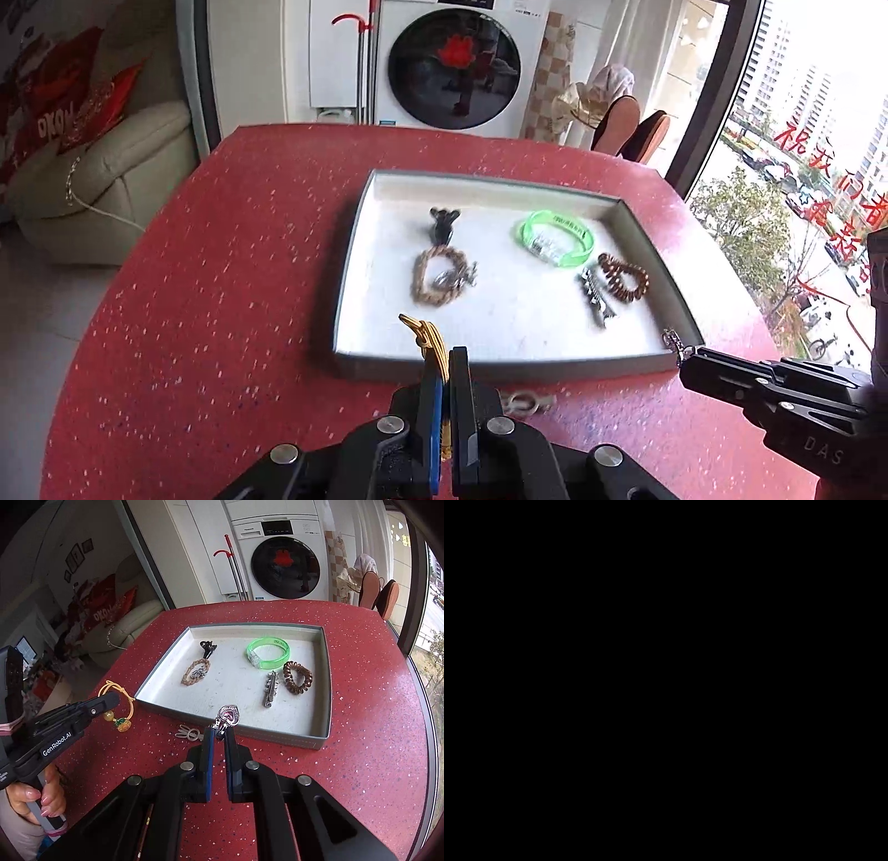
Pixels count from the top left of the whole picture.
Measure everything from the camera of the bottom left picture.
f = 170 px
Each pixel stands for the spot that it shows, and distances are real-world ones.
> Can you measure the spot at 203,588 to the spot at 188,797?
1226 mm.
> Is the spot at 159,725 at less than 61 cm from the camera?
Yes.
